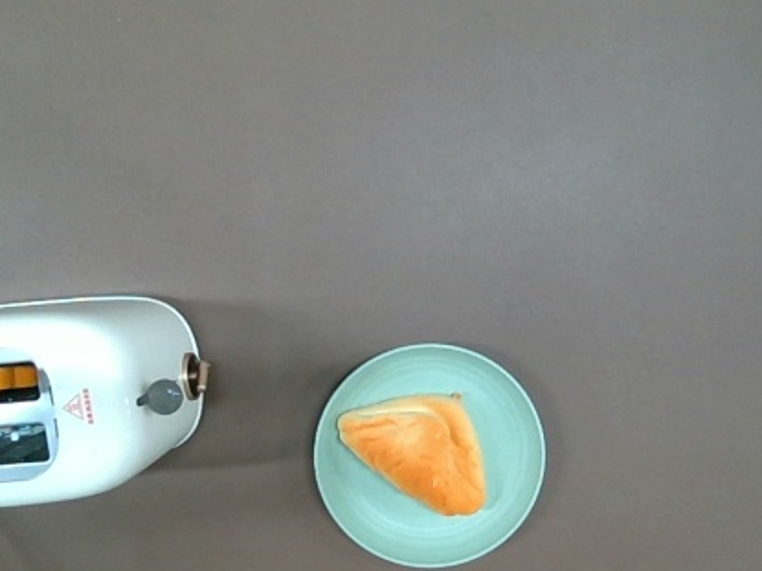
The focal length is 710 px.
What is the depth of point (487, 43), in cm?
59.1
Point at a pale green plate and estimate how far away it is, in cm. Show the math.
Position in the image: (513, 483)
Edge pixels: (348, 374), (509, 535)
Apparent span = √((509 - 348)² + (535 - 374)²) = 228 px
Real span ≈ 20.3 cm
Distance = focal length · real span / apparent span = 710 · 20.3 / 228 = 63.2 cm
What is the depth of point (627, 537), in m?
0.652
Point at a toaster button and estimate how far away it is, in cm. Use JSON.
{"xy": [164, 395], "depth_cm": 48.2}
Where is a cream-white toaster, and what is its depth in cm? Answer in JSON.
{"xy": [8, 403], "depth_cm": 47.4}
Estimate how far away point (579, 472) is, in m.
0.643
